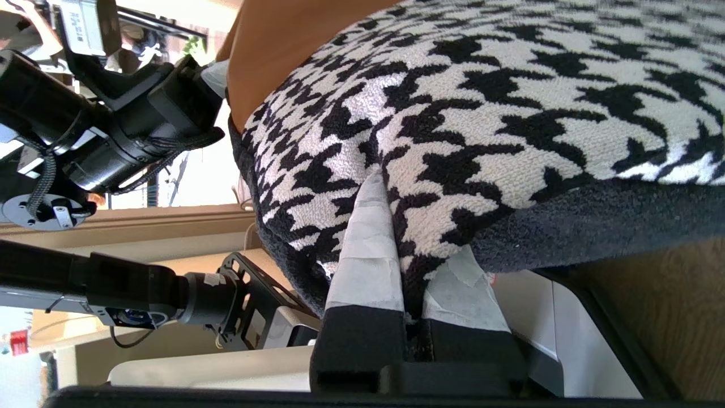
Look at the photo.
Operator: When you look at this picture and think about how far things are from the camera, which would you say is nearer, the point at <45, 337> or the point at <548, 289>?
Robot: point at <548, 289>
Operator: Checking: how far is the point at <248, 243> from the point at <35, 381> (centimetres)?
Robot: 80.9
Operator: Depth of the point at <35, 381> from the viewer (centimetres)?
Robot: 100.3
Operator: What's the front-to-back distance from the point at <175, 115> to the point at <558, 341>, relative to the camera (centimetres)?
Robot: 14.1
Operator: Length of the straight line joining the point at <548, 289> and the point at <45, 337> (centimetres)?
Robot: 127.6
